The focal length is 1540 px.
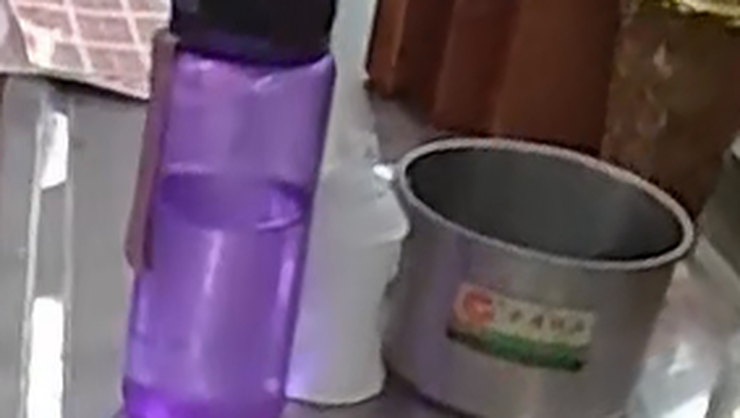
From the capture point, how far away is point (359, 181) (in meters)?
0.669

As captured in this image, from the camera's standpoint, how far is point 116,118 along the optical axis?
1.037m

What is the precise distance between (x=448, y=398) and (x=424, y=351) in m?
0.026

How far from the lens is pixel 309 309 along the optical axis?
706mm

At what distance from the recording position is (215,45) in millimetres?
590

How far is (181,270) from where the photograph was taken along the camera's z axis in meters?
0.648

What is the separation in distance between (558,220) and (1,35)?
55.2cm

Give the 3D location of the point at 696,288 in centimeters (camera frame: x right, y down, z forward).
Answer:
(18.8, 4.6, 88.8)

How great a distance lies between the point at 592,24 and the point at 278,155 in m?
0.436

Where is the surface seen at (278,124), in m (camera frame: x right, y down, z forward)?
(-0.038, -0.035, 0.643)

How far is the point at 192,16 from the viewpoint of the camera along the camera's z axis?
0.610m

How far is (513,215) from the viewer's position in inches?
30.35

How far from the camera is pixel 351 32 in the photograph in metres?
1.171

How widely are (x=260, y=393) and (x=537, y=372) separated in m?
0.129

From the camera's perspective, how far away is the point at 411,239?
0.713 metres

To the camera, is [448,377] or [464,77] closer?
[448,377]

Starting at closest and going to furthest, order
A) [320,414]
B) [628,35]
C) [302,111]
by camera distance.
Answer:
1. [302,111]
2. [320,414]
3. [628,35]

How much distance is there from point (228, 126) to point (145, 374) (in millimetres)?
130

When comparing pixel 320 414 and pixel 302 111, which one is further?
pixel 320 414

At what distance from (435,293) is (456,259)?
18 mm

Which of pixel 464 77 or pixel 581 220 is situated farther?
pixel 464 77

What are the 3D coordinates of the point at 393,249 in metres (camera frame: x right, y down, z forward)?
(0.011, 0.018, 0.699)

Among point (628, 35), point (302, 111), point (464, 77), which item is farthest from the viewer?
point (464, 77)
